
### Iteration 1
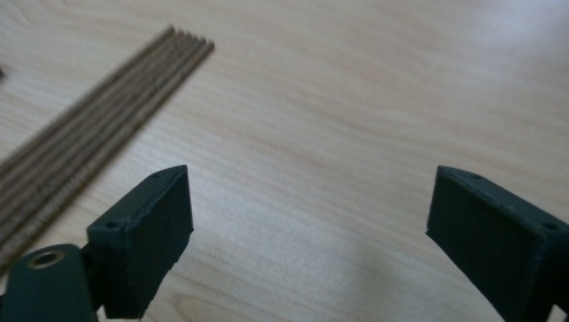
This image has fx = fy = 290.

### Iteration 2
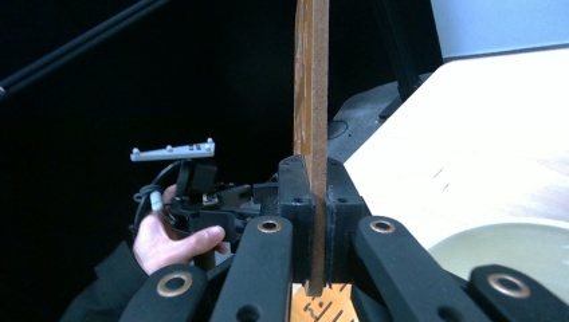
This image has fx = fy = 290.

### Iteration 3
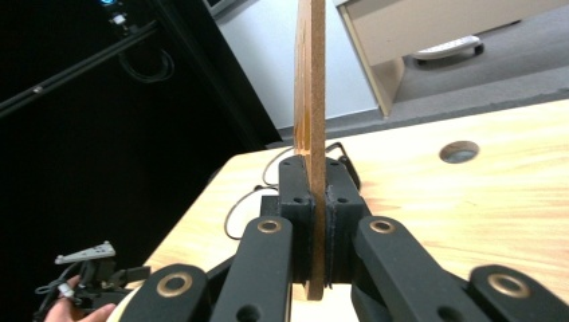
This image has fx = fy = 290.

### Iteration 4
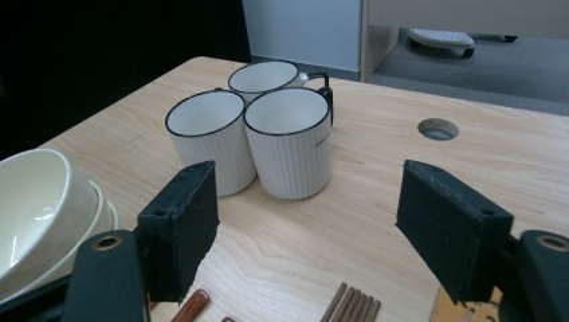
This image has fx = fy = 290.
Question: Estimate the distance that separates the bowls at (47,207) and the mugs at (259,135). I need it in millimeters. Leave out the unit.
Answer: 208

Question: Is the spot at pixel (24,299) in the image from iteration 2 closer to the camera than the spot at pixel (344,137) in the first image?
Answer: no

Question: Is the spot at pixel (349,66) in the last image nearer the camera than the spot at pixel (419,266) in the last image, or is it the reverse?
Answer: spot at pixel (419,266) in the last image

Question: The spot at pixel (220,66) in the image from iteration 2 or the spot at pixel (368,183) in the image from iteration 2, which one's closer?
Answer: spot at pixel (368,183) in the image from iteration 2

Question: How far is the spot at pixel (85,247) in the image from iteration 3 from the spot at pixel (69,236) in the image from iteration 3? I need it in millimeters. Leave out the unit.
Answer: 76

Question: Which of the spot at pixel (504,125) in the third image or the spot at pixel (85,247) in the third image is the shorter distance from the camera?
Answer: spot at pixel (504,125) in the third image

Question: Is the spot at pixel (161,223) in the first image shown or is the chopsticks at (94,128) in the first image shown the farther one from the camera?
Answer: chopsticks at (94,128) in the first image shown

